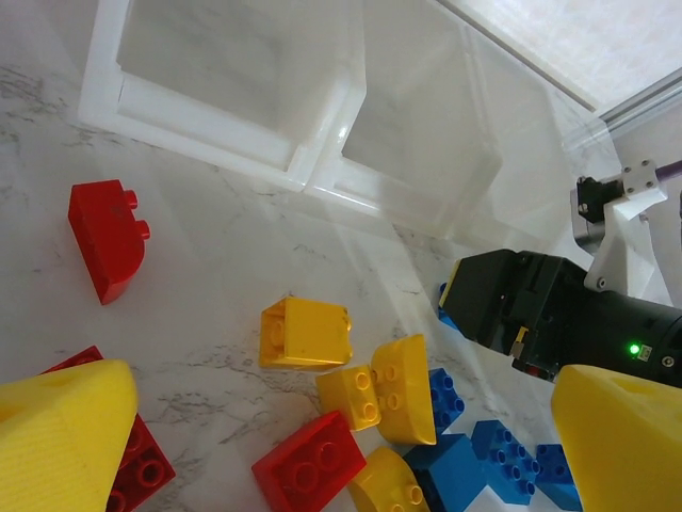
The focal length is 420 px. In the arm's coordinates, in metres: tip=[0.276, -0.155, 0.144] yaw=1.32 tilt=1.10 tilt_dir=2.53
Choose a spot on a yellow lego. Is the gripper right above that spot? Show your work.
Yellow lego: pixel (304, 333)
Spot straight below the gripper: (178, 421)
Gap right in the picture ≈ 0.047 m
Gap up in the picture ≈ 0.044 m
Picture right, in the arm's axes = (cos(yaw), sin(yaw)) = (cos(1.32), sin(1.32)) = (0.248, 0.969)
Picture up, in the arm's axes = (-sin(yaw), cos(yaw)) = (-0.969, 0.248)
Move = gap right · picture right + gap up · picture up = 0.047 · (0.248, 0.969) + 0.044 · (-0.969, 0.248) = (-0.031, 0.056) m
Target = tip + move = (0.276, -0.155) + (-0.031, 0.056) = (0.245, -0.099) m
Distance to move = √((-0.031)² + 0.056²) = 0.064 m
Lined up (within 0.02 m)? 0.064 ≥ 0.02, so no
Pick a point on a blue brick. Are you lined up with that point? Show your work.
Blue brick: pixel (445, 468)
Spot straight below the gripper: (178, 421)
Gap right in the picture ≈ 0.141 m
Gap up in the picture ≈ -0.016 m
Picture right, in the arm's axes = (cos(yaw), sin(yaw)) = (cos(1.32), sin(1.32)) = (0.248, 0.969)
Picture up, in the arm's axes = (-sin(yaw), cos(yaw)) = (-0.969, 0.248)
Move = gap right · picture right + gap up · picture up = 0.141 · (0.248, 0.969) + (-0.016) · (-0.969, 0.248) = (0.050, 0.133) m
Target = tip + move = (0.276, -0.155) + (0.050, 0.133) = (0.326, -0.022) m
Distance to move = √(0.050² + 0.133²) = 0.142 m
Lined up (within 0.02 m)? 0.142 ≥ 0.02, so no
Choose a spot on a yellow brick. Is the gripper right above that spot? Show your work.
Yellow brick: pixel (399, 362)
Spot straight below the gripper: (178, 421)
Gap right in the picture ≈ 0.113 m
Gap up in the picture ≈ 0.039 m
Picture right, in the arm's axes = (cos(yaw), sin(yaw)) = (cos(1.32), sin(1.32)) = (0.248, 0.969)
Picture up, in the arm's axes = (-sin(yaw), cos(yaw)) = (-0.969, 0.248)
Move = gap right · picture right + gap up · picture up = 0.113 · (0.248, 0.969) + 0.039 · (-0.969, 0.248) = (-0.010, 0.119) m
Target = tip + move = (0.276, -0.155) + (-0.010, 0.119) = (0.266, -0.036) m
Distance to move = √((-0.010)² + 0.119²) = 0.119 m
Lined up (within 0.02 m)? 0.119 ≥ 0.02, so no
